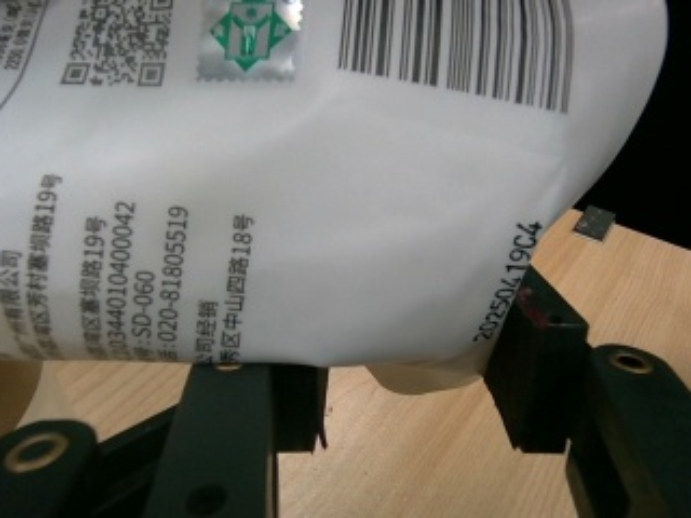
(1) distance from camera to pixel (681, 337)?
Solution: 243 mm
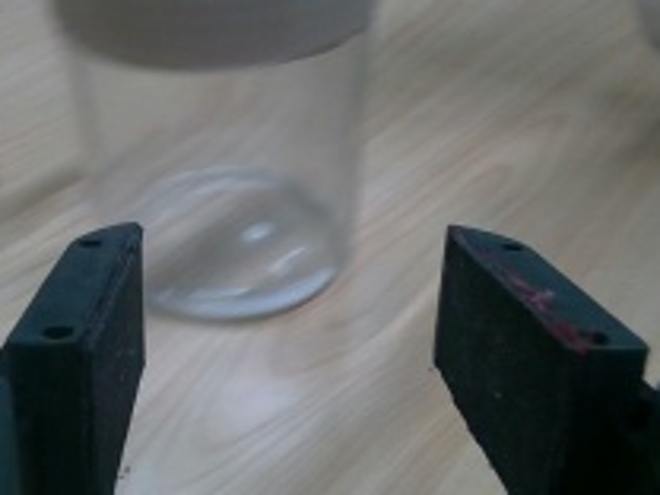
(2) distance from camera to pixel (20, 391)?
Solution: 69 mm
